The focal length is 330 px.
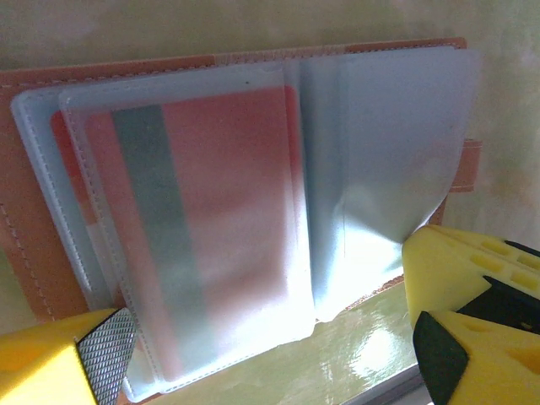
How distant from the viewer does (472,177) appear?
0.16m

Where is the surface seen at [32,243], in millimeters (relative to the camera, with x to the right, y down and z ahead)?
(-59, 10, 81)

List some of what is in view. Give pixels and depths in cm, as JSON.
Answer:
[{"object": "credit card", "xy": [219, 211], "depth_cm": 9.4}, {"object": "card holder", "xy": [24, 220], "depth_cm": 7.9}]

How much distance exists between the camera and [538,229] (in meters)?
0.21

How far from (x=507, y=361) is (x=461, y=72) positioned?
90 mm

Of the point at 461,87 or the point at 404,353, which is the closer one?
the point at 461,87

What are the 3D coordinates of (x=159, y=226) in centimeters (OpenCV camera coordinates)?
(-2.9, 0.6, 8.8)

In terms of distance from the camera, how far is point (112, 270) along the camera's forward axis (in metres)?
0.09

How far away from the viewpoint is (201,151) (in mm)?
87

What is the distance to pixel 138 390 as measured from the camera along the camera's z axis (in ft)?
0.34

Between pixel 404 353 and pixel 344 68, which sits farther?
pixel 404 353

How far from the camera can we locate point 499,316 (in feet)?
0.34

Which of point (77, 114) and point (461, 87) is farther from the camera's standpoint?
point (461, 87)

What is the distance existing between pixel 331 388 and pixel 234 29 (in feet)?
0.53

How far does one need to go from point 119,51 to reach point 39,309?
0.07 meters

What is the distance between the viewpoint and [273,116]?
0.09 metres

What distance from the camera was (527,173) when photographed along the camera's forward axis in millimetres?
187

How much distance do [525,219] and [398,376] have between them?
0.402 ft
